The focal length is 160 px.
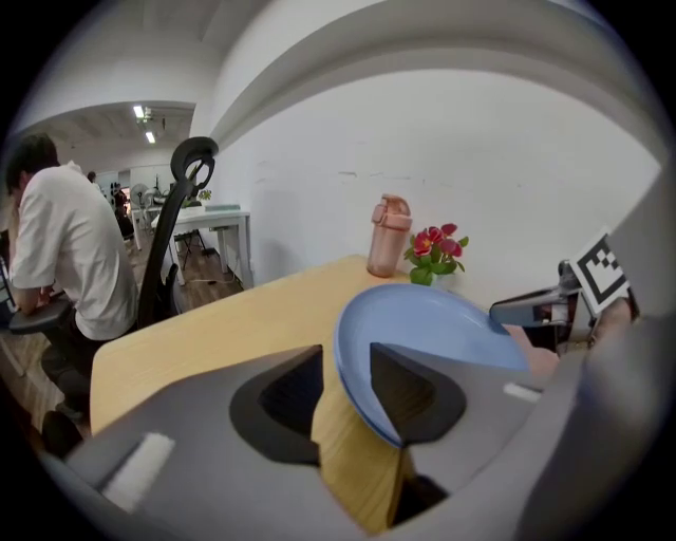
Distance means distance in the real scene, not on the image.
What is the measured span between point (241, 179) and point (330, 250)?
3.248 ft

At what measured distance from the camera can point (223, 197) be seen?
1.33 metres

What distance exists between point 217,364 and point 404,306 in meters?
0.26

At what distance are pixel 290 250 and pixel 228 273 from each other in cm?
139.9

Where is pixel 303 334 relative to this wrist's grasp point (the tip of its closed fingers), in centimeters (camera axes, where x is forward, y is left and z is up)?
(8.4, 5.5, -3.3)

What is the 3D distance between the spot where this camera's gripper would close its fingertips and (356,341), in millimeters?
73

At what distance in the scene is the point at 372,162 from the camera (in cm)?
39.9

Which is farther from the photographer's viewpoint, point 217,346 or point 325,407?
point 217,346

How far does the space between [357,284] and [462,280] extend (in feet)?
0.85

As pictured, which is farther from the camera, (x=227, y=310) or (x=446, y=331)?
(x=227, y=310)

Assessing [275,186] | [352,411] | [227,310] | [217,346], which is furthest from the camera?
[275,186]

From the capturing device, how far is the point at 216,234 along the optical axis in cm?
178.1

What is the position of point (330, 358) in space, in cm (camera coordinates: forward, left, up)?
(16.7, 1.1, -10.5)

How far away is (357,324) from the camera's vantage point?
7.57 inches

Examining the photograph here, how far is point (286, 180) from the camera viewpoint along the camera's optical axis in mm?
649

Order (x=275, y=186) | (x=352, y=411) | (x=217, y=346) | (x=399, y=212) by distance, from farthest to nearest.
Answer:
(x=275, y=186) → (x=399, y=212) → (x=217, y=346) → (x=352, y=411)

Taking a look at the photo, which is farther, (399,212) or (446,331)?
(399,212)

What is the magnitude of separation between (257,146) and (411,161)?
3.063ft

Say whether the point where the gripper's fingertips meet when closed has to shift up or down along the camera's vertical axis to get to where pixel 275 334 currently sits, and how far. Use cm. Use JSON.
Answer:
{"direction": "down", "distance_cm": 3.2}

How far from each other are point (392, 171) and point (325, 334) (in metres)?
0.42

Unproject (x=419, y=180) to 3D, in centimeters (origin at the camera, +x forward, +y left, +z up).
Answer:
(33.8, -19.8, 21.7)

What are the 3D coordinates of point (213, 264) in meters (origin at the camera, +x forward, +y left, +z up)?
(1.734, 1.626, 0.040)

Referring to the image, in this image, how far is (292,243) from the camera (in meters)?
0.72

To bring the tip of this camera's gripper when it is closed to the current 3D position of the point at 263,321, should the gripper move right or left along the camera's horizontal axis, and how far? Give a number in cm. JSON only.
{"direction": "left", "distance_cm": 11.3}

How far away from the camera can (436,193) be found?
323 mm

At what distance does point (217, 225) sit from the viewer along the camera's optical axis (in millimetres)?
834

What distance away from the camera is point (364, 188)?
17.11 inches
